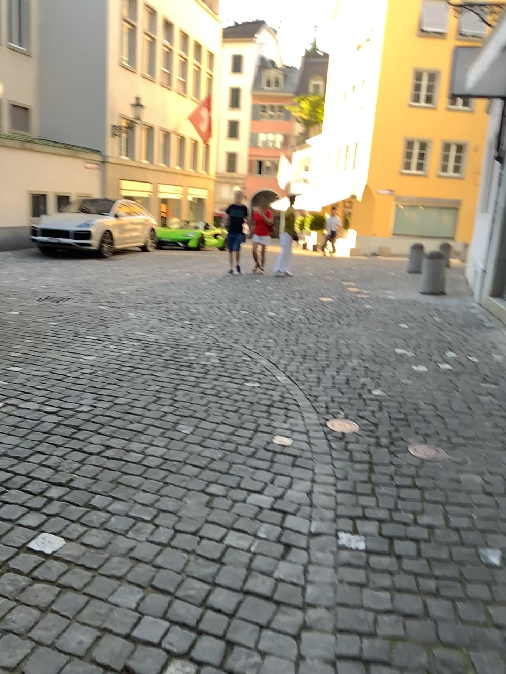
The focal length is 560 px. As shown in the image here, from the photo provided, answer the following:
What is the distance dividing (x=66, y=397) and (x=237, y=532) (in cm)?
167

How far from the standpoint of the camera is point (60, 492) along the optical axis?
235 cm

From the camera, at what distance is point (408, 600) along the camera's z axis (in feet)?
6.14

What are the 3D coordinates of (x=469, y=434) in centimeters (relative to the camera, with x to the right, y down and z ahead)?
(123, 60, 319)

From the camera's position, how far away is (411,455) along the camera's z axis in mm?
2932

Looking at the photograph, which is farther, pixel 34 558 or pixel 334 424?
pixel 334 424

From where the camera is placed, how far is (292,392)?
3.90 m

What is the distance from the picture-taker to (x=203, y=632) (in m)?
1.68

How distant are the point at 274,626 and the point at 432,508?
100 cm

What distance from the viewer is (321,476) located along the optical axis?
8.86ft

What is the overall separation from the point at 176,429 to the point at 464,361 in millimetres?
2755

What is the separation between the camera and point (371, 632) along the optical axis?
5.68ft

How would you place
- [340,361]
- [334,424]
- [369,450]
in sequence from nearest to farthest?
[369,450], [334,424], [340,361]

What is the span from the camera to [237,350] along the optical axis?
4902 mm

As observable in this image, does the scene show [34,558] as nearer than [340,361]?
Yes

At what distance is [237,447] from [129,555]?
1039 mm

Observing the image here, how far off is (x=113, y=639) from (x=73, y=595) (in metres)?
0.24

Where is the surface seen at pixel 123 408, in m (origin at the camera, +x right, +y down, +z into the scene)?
(-0.76, 0.47, 3.34)

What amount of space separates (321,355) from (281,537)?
2762mm

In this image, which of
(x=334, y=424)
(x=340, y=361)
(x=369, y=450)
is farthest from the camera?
(x=340, y=361)

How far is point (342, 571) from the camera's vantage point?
6.63 ft

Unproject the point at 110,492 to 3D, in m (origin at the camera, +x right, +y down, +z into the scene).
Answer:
(-0.60, 0.69, 2.39)

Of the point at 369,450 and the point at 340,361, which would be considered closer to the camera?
the point at 369,450
